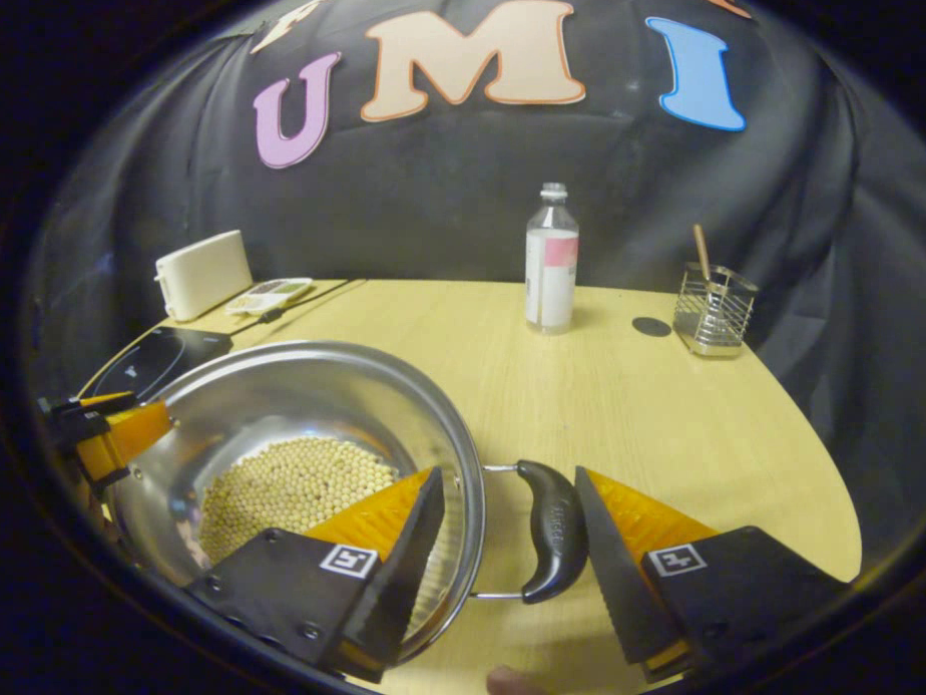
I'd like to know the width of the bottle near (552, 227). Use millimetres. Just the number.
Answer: 57
